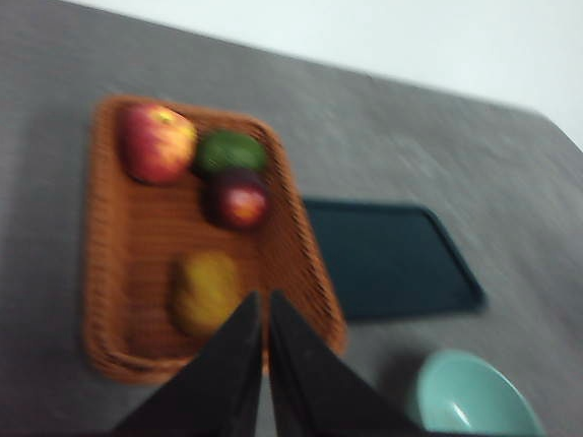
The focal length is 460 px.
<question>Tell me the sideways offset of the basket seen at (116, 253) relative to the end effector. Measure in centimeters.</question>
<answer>The arm's lateral step to align the jaws with the basket seen at (116, 253) is 12.2 centimeters left.</answer>
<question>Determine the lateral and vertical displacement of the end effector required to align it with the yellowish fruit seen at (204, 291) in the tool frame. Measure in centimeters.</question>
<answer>The alignment correction needed for the yellowish fruit seen at (204, 291) in the gripper's frame is 4.8 centimeters left and 12.5 centimeters down.</answer>
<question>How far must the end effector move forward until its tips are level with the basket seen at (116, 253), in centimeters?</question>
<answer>The gripper's remaining advance to be level with the basket seen at (116, 253) is 22.8 centimeters.</answer>
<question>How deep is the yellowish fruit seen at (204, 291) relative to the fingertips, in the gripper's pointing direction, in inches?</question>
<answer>The remaining forward travel before the fingers are even with the yellowish fruit seen at (204, 291) is 8.0 inches.</answer>
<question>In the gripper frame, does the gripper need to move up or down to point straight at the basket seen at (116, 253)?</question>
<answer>For pointing at the basket seen at (116, 253), the required vertical shift in the tool frame is down.</answer>
